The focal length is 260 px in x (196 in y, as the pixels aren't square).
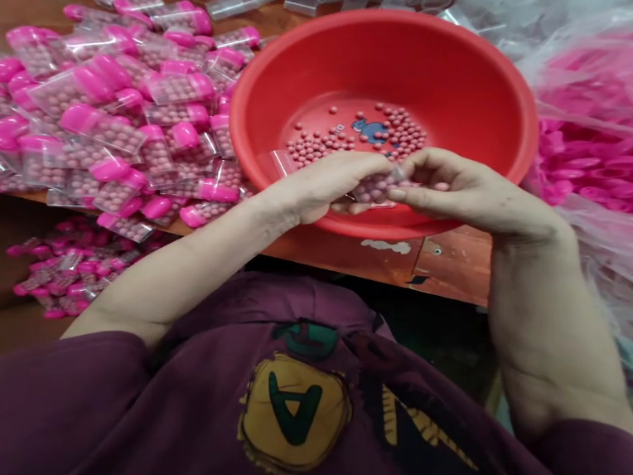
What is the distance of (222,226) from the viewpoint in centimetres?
21.9

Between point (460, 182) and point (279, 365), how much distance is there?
25.0 cm

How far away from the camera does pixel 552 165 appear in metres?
0.40

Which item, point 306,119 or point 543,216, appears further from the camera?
point 306,119

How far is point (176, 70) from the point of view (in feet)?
0.88

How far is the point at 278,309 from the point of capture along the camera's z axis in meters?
0.36

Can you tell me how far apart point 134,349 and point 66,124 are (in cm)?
27.3

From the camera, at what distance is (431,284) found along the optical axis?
0.41 m

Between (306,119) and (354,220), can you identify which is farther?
(306,119)

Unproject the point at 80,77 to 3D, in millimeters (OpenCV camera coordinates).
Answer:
(-224, -201, 206)

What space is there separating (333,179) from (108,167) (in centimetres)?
24.6

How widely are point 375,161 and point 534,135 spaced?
0.22 meters

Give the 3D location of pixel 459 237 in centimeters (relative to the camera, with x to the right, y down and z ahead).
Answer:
(21.4, -0.3, 41.9)

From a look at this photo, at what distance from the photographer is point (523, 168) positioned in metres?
0.30

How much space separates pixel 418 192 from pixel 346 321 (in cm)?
25.2

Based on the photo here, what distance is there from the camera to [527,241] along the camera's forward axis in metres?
0.24

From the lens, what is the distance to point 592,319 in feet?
0.84

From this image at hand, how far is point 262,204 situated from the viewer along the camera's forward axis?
0.20 m

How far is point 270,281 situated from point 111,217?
256mm

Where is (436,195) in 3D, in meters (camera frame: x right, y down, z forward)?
(0.100, -0.048, 0.226)
